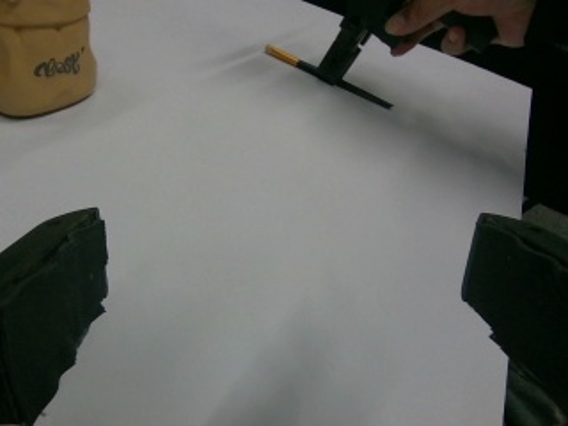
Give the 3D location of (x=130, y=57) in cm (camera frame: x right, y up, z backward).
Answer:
(-14.1, 14.2, -34.0)

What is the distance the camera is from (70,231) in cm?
7.7

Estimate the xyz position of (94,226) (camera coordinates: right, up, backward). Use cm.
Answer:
(-4.3, -0.3, -8.4)

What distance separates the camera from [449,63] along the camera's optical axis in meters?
0.542

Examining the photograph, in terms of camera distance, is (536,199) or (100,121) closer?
(100,121)

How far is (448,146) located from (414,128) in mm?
34

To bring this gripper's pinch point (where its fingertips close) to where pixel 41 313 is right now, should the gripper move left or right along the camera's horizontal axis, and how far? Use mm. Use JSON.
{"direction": "left", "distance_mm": 42}

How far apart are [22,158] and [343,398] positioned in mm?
219

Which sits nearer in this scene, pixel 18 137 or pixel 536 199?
pixel 18 137

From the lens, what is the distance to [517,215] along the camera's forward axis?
0.304 m

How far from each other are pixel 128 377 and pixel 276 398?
0.060 metres

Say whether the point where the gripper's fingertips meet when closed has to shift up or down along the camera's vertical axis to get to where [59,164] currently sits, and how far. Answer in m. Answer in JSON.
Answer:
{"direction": "up", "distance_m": 0.037}

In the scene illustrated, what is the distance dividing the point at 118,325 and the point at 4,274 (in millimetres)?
110

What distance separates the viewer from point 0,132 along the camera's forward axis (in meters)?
0.228

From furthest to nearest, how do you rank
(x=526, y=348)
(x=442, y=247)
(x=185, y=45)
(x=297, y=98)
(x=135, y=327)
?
(x=185, y=45) > (x=297, y=98) > (x=442, y=247) > (x=135, y=327) > (x=526, y=348)

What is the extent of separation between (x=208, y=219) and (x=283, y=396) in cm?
10.4

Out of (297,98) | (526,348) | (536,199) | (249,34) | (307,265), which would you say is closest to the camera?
(526,348)

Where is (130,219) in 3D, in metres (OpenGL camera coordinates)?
(-0.084, -0.003, -0.205)

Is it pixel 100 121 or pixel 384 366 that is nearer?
pixel 384 366

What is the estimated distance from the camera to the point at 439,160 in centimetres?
33.6

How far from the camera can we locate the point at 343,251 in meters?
0.229

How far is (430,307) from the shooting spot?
0.214 meters

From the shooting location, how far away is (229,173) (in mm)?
255

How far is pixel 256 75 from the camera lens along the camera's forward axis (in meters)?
0.374

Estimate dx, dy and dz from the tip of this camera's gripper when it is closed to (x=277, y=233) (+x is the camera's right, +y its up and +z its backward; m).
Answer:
(-0.003, -0.004, -0.112)

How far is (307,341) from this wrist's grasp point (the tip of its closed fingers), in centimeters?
8.5

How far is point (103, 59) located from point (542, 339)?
1.190 feet
